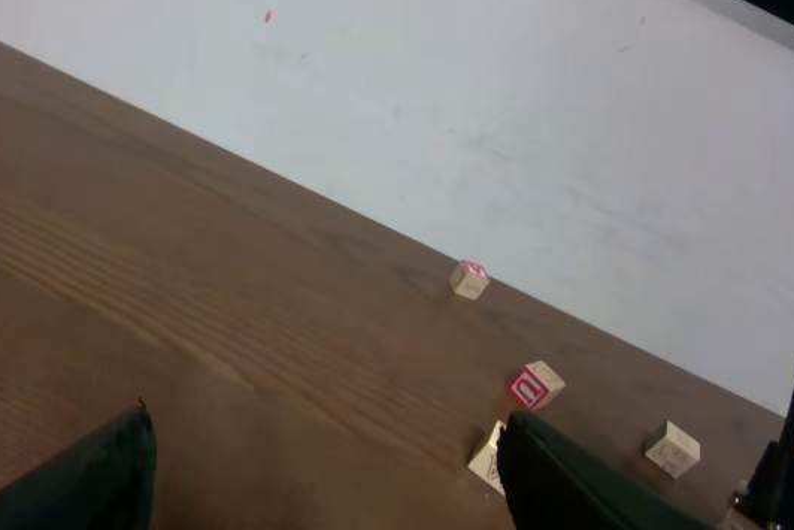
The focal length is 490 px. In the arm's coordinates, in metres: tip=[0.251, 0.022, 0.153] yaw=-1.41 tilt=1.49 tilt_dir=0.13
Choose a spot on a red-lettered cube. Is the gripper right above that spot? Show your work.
Red-lettered cube: pixel (536, 385)
Where the gripper would land: below the picture
Offset right in the picture: about 0.253 m
Offset up in the picture: about 0.237 m
Picture right, in the arm's axes = (cos(yaw), sin(yaw)) = (cos(-1.41), sin(-1.41)) = (0.160, -0.987)
Picture up, in the arm's axes = (-sin(yaw), cos(yaw)) = (0.987, 0.160)
Move = offset right * picture right + offset up * picture up = 0.253 * (0.160, -0.987) + 0.237 * (0.987, 0.160) = (0.274, -0.212) m
Goal = tip + move = (0.251, 0.022) + (0.274, -0.212) = (0.525, -0.190) m
Distance to move = sqrt(0.274^2 + (-0.212)^2) = 0.346 m
Lined up (within 0.02 m)? 0.346 >= 0.02, so no
